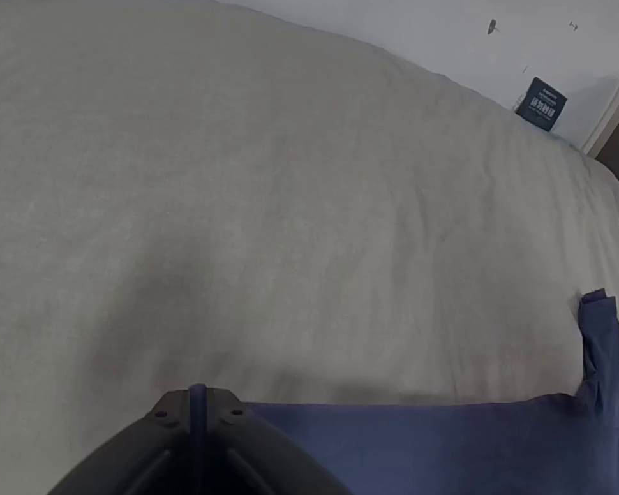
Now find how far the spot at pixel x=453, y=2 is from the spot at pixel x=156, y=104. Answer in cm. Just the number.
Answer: 85.9
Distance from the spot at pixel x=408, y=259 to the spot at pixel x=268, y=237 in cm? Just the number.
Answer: 13.0
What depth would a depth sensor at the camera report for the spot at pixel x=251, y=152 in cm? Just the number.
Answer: 34.3
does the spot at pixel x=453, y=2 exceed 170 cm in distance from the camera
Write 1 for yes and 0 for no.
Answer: 0
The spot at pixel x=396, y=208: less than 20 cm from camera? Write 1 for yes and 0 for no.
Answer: 0
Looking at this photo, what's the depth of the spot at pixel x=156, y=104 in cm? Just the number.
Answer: 34.6
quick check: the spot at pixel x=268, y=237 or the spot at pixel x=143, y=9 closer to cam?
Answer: spot at pixel x=268, y=237
